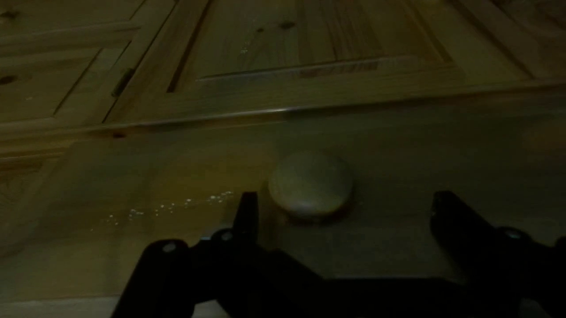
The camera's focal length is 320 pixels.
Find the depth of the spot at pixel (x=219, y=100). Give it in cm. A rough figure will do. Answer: It's roughly 30 cm from the lens.
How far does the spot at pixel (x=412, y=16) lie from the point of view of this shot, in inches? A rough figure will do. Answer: 15 in from the camera.
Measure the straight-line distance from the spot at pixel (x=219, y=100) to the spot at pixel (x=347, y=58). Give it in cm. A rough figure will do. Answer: Approximately 14 cm.
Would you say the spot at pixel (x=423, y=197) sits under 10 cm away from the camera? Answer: Nope
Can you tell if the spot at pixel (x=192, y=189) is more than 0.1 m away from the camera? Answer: Yep
